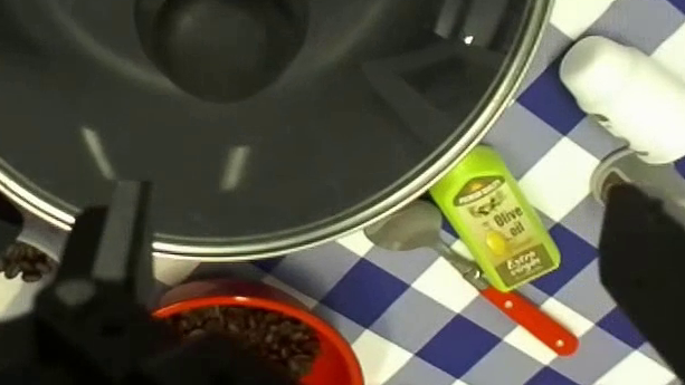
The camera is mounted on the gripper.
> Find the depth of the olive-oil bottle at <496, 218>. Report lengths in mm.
The olive-oil bottle at <496, 218> has a depth from the camera of 470 millimetres.
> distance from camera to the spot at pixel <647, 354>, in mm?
The camera is separated from the spot at pixel <647, 354> by 595 millimetres.
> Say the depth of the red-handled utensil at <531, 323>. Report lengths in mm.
The distance between the lens and the red-handled utensil at <531, 323> is 548 millimetres.
